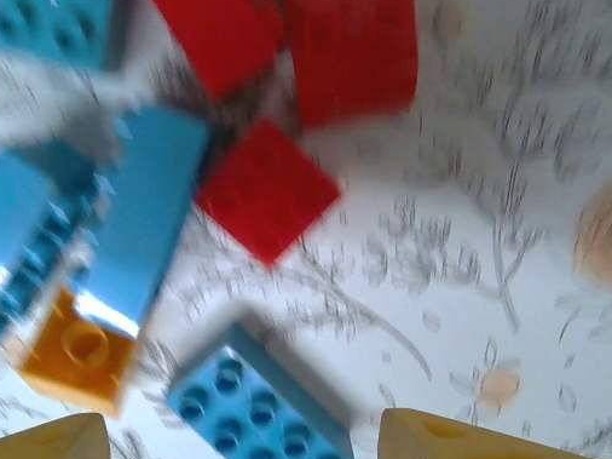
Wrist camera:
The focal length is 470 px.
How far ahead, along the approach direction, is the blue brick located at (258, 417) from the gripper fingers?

4.8 centimetres

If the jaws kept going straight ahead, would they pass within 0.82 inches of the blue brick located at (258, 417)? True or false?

false

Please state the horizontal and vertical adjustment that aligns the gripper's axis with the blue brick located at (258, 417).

right: 0.6 centimetres and down: 4.3 centimetres

